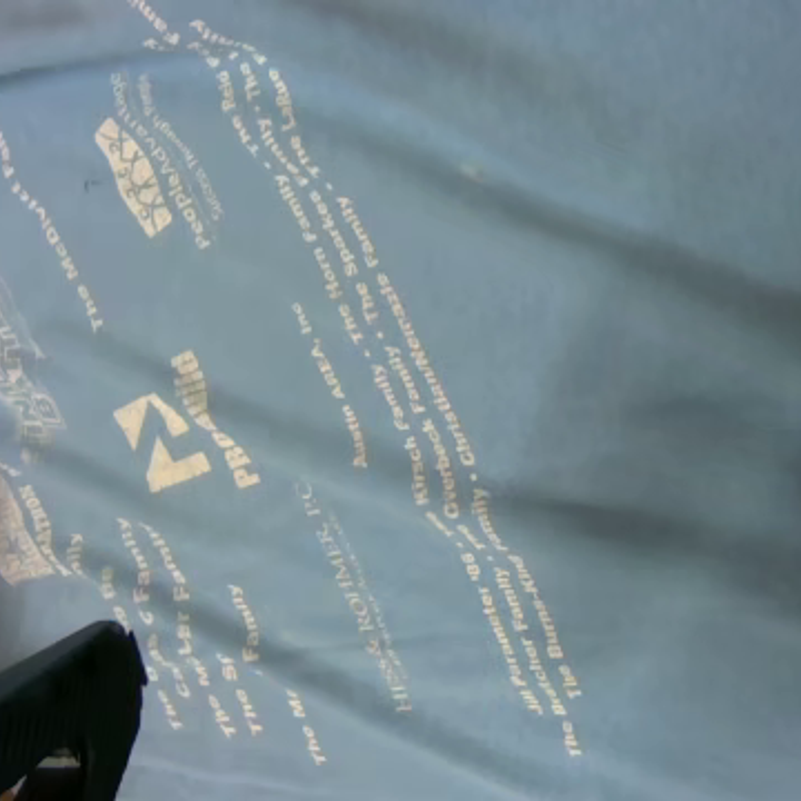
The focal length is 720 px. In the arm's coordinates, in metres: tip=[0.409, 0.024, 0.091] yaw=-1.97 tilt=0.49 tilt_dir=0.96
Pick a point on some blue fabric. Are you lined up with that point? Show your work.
Blue fabric: pixel (595, 377)
Going straight down, the gripper lands at: (665, 424)
Gap right in the picture ≈ -0.019 m
Gap up in the picture ≈ 0.009 m
Picture right, in the arm's axes = (cos(yaw), sin(yaw)) = (cos(-1.97), sin(-1.97)) = (-0.389, -0.921)
Picture up, in the arm's axes = (-sin(yaw), cos(yaw)) = (0.921, -0.389)
Move = gap right * picture right + gap up * picture up = -0.019 * (-0.389, -0.921) + 0.009 * (0.921, -0.389) = (0.016, 0.014) m
Goal = tip + move = (0.409, 0.024) + (0.016, 0.014) = (0.425, 0.038) m
Distance to move = sqrt(0.016^2 + 0.014^2) = 0.021 m
Lined up (within 0.02 m)? 0.021 >= 0.02, so no
